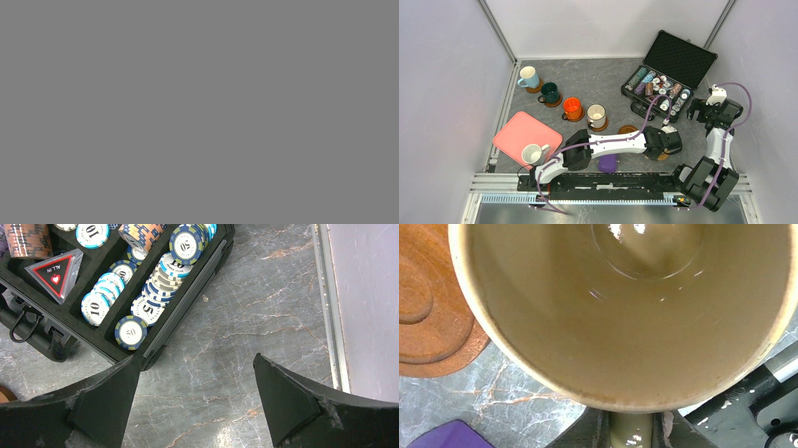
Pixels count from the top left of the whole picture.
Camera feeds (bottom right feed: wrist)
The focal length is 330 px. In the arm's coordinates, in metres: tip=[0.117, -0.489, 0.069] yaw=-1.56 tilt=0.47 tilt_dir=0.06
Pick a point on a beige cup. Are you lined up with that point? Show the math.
Beige cup: at (629, 285)
Where the gripper would land: (632, 394)
Error right in the image ≈ -0.002 m
Error up in the image ≈ 0.044 m
Image right, in the arm's axes = (cos(yaw), sin(yaw)) = (cos(-1.56), sin(-1.56)) = (0.011, -1.000)
Image up, in the arm's axes = (-sin(yaw), cos(yaw)) = (1.000, 0.011)
Move = error right × image right + error up × image up = -0.002 × (0.011, -1.000) + 0.044 × (1.000, 0.011) = (0.044, 0.002) m
Target = tip + move = (0.117, -0.489) + (0.044, 0.002) = (0.161, -0.487) m
Distance to move = √(0.044² + 0.002²) = 0.044 m
Lined up (within 0.02 m)? 0.044 ≥ 0.02, so no
